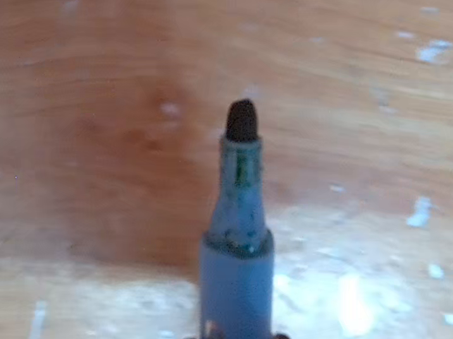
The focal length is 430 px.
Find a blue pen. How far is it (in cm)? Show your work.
Position in the image: (236, 247)
Edges: (200, 305), (271, 305)
Size in pixels = 271 - 200 = 71 px
Actual size ≈ 1.4 cm
Distance = focal length × actual size / size in pixels = 430 × 1.4 / 71 = 8.5 cm
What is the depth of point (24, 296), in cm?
11.9
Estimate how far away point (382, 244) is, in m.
0.13
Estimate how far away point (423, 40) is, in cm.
11.7
